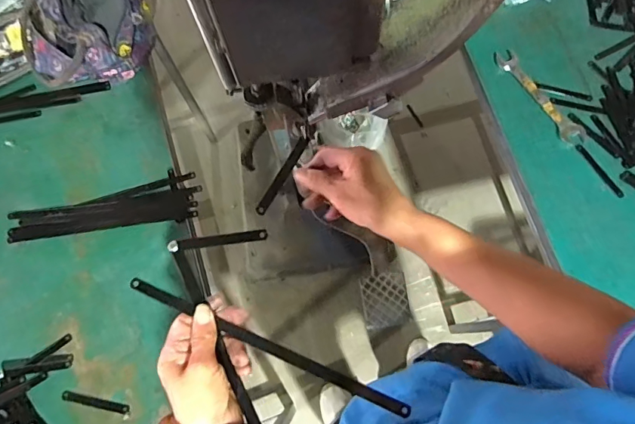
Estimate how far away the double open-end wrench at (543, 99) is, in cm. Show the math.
Edges: (496, 53), (579, 142)
Actual span across the view: about 20.5 cm
Span in pixels = sqrt((579 - 496)^2 + (142 - 53)^2) = 122 px
Focal length: about 450 px
Distance from the camera = focal length * actual span / span in pixels = 450 * 20.5 / 122 = 75.6 cm
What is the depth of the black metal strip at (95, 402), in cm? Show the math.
Edges: (62, 394), (130, 411)
Actual span across the view: about 10.3 cm
Span in pixels = sqrt((130 - 62)^2 + (411 - 394)^2) = 70 px
Distance from the camera = focal length * actual span / span in pixels = 450 * 10.3 / 70 = 66.2 cm
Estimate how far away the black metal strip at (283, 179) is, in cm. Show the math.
Edges: (307, 136), (258, 215)
Actual span across the view: about 10.4 cm
Span in pixels = sqrt((307 - 258)^2 + (215 - 136)^2) = 93 px
Distance from the camera = focal length * actual span / span in pixels = 450 * 10.4 / 93 = 50.3 cm
